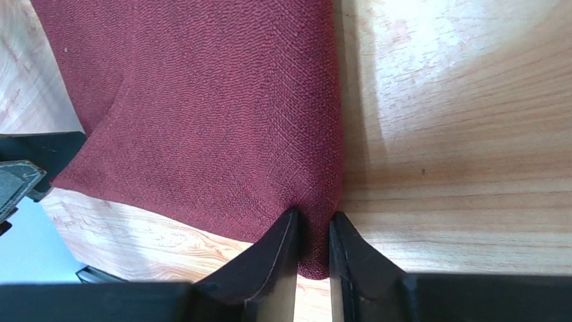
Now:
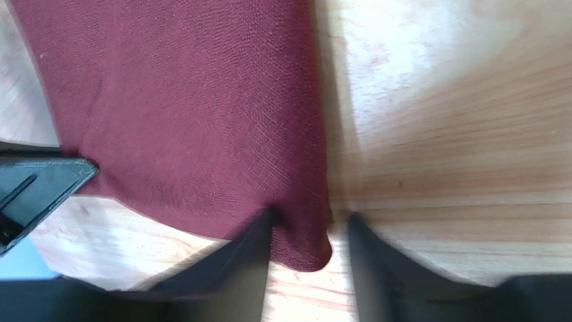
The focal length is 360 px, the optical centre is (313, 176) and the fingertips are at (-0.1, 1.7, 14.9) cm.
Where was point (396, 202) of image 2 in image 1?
[419, 191]
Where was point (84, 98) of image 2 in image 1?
[106, 92]
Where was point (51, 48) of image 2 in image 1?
[74, 42]
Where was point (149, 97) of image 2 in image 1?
[169, 89]
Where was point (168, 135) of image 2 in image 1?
[186, 129]
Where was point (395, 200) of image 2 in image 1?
[418, 188]
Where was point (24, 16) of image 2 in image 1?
[48, 10]
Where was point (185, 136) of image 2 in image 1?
[204, 133]
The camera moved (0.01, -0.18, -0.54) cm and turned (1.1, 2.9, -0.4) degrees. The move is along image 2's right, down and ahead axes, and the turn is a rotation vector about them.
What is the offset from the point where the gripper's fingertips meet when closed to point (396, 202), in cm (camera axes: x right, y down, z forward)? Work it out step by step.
Same point in image 1: (419, 191)
Lens distortion: small
Corrected for the turn = (419, 191) rotated by (-1.1, -2.9, 0.4) degrees = (399, 198)
Disparity in y = 198 - 202 = -4 px, too small to triangulate
Depth by eye ≈ 13.4 cm
Right of the camera = (x - centre x) * depth / focal length = (396 - 313) * 13.4 / 360 = 3.1 cm
Down from the camera = (y - centre y) * depth / focal length = (202 - 176) * 13.4 / 360 = 1.0 cm
Offset = (right, down, depth) - fingertips = (3.1, 1.0, 13.4) - (-0.1, 1.7, 14.9) = (3.2, -0.7, -1.5) cm
Is that point where the fingertips would close? maybe
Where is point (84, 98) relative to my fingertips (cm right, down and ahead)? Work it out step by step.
Same point in image 1: (106, 92)
Lens distortion: small
Corrected for the turn = (106, 92) rotated by (-1.1, -2.9, 0.4) degrees = (83, 95)
Disparity in y = 95 - 98 = -3 px, too small to triangulate
Depth by eye ≈ 21.7 cm
Right of the camera ≈ -14.0 cm
Down from the camera ≈ -4.7 cm
Offset = (right, down, depth) - fingertips = (-14.0, -4.7, 21.7) - (-0.1, 1.7, 14.9) = (-13.9, -6.4, 6.8) cm
Is that point where the fingertips would close? no
